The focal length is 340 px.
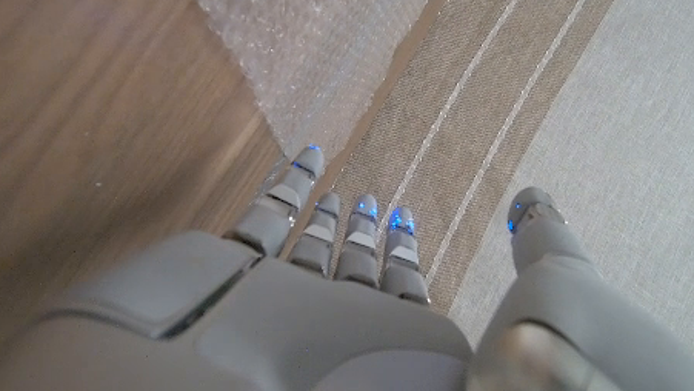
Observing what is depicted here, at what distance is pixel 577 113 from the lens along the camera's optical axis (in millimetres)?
591

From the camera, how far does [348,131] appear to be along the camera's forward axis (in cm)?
47.0

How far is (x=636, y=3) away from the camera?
61.9cm

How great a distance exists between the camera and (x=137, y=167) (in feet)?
0.531

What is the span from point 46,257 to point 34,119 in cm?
5.8

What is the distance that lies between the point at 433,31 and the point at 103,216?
0.604m

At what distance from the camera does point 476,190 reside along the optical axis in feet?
1.888

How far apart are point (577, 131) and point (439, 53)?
0.950 feet

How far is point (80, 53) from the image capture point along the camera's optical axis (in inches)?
4.49

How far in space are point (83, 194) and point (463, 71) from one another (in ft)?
1.966

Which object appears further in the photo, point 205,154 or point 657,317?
point 657,317

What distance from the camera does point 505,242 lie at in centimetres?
56.0

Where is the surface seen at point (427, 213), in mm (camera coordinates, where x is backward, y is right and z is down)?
(-572, 140, 28)

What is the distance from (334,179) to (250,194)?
0.282m

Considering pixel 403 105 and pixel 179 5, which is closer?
pixel 179 5

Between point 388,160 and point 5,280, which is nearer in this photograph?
point 5,280

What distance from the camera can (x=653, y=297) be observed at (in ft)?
1.757

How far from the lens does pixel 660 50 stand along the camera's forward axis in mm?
605

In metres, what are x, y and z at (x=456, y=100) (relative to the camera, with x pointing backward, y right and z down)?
(-0.600, 0.200, -0.158)

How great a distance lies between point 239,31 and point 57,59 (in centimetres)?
7.5

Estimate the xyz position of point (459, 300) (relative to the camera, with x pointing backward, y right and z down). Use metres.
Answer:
(-0.549, 0.190, 0.163)

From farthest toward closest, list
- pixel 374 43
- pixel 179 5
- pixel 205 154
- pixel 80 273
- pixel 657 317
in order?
pixel 657 317
pixel 374 43
pixel 205 154
pixel 80 273
pixel 179 5

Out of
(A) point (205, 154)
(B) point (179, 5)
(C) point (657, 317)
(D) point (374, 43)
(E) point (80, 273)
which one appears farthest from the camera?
(C) point (657, 317)
